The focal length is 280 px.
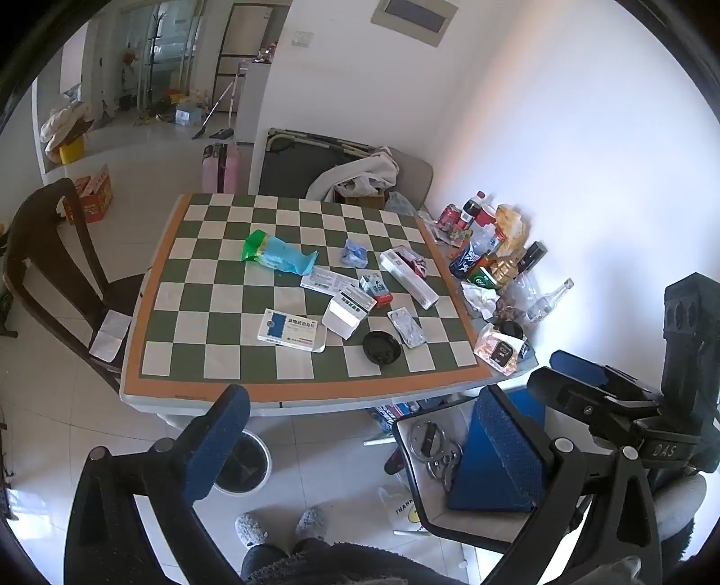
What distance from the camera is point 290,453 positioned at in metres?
1.01

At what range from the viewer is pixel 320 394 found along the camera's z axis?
1.708 ft

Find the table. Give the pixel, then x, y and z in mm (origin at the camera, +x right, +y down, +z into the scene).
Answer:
(315, 387), at (-90, 158, 527)

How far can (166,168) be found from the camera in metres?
1.81

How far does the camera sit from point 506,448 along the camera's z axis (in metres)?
0.09

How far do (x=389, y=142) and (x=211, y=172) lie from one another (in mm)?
1085

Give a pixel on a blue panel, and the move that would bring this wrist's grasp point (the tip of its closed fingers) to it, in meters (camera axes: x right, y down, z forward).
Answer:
[495,473], offset (0.417, 0.473, 0.526)

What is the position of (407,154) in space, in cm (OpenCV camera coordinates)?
(28.5, -93.3, 144.9)

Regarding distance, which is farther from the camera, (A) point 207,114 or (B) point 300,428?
(A) point 207,114

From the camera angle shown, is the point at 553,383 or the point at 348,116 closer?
the point at 553,383

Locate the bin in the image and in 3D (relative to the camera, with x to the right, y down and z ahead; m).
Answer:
[268,459], at (-0.308, 0.503, 0.773)

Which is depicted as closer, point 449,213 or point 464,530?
point 464,530

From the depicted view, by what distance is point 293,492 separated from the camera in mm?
913

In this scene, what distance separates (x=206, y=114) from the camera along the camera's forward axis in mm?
2597

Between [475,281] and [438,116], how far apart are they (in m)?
1.08

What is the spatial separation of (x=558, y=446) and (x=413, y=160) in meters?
1.63

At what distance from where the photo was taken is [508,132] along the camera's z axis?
864 mm

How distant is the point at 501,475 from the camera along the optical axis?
0.63m

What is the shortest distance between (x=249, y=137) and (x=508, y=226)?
2.86m

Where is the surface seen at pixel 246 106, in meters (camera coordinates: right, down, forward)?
(-1.211, -2.135, 2.118)
